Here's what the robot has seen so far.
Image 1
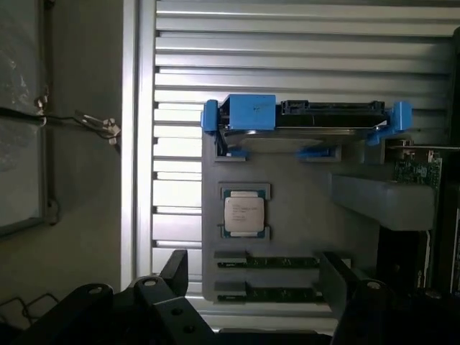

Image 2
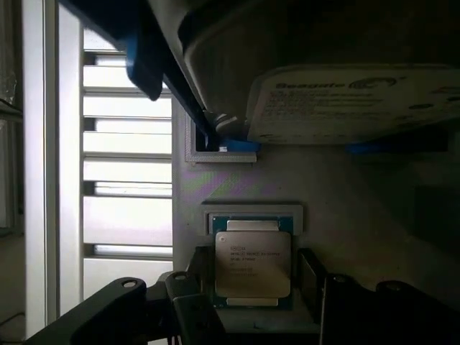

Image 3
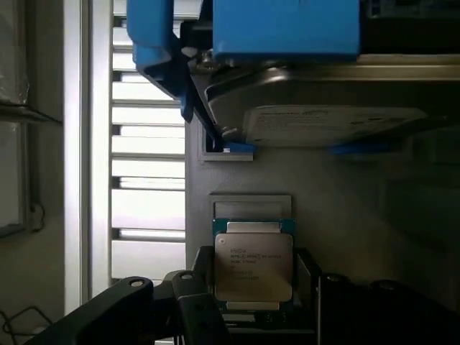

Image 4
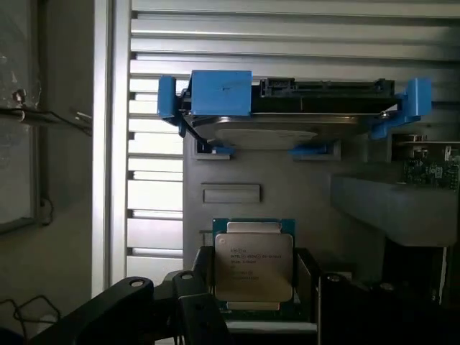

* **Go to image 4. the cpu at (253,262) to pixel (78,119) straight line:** 116.6 centimetres
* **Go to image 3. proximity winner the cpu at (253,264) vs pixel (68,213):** the cpu at (253,264)
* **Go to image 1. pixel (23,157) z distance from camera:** 104.6 centimetres
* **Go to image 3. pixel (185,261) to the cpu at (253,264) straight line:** 9.0 centimetres
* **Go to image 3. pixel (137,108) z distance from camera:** 21.2 centimetres
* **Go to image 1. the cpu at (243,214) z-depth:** 30.5 centimetres
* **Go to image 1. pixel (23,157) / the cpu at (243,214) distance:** 108.4 centimetres
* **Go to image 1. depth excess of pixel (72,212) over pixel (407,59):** 86.1 centimetres
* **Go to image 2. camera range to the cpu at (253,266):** 15.6 centimetres
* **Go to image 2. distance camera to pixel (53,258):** 17.9 centimetres
